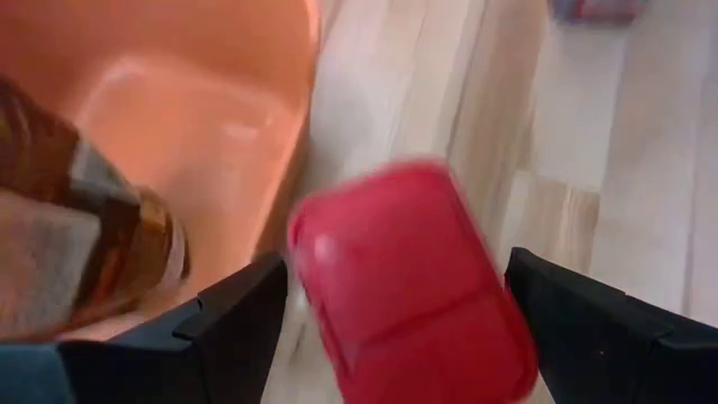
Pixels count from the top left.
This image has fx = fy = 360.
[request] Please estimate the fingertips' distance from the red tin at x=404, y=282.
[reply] Around 0.8 inches
